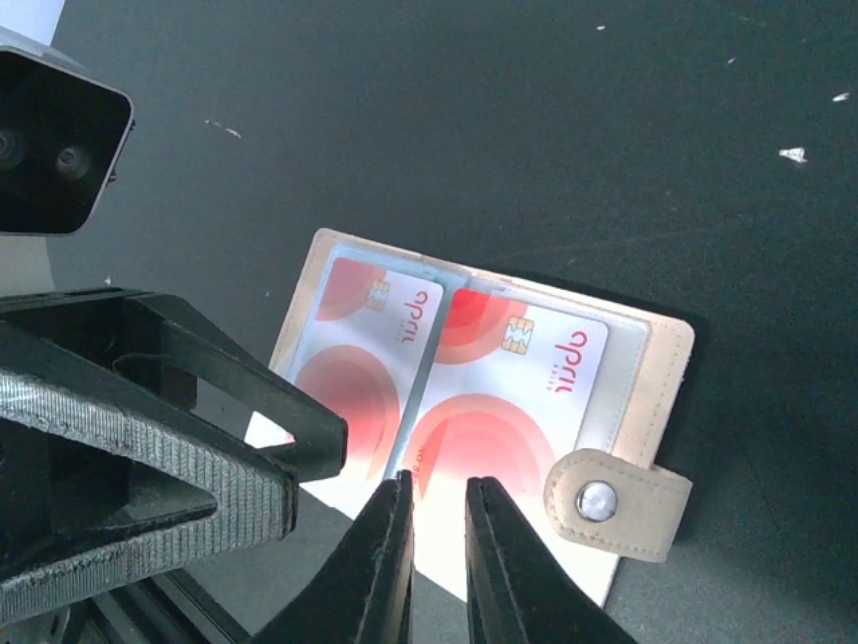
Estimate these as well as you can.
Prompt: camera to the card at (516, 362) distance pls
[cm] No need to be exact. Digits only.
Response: 17

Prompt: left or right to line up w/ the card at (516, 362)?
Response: right

